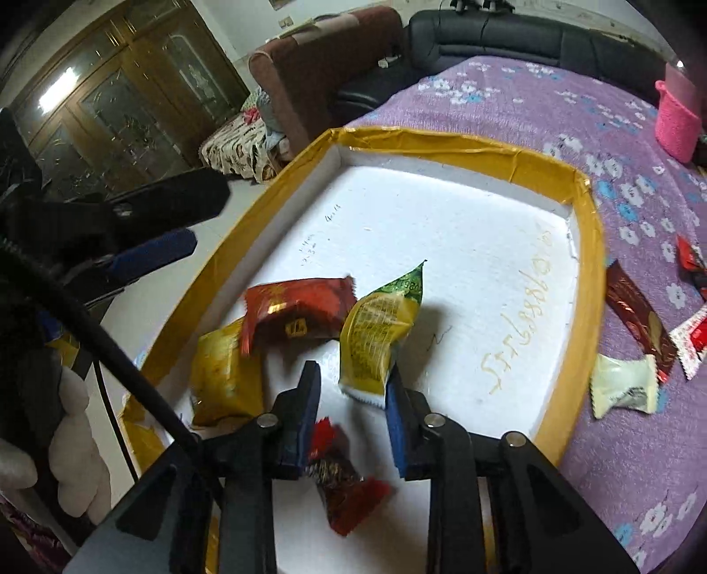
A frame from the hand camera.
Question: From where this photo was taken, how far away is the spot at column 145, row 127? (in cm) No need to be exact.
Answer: 164 centimeters

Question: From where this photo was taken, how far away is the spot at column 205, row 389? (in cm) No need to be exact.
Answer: 14 centimeters

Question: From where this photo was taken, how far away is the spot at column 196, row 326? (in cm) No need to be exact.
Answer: 18 centimeters

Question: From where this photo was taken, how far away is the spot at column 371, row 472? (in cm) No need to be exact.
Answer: 12 centimeters

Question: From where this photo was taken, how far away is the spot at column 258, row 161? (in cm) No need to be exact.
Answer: 147 centimeters

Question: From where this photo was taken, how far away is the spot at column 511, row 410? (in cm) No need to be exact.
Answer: 11 centimeters

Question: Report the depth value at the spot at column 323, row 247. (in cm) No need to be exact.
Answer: 20 centimeters

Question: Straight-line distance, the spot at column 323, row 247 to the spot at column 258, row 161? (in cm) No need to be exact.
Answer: 161 centimeters

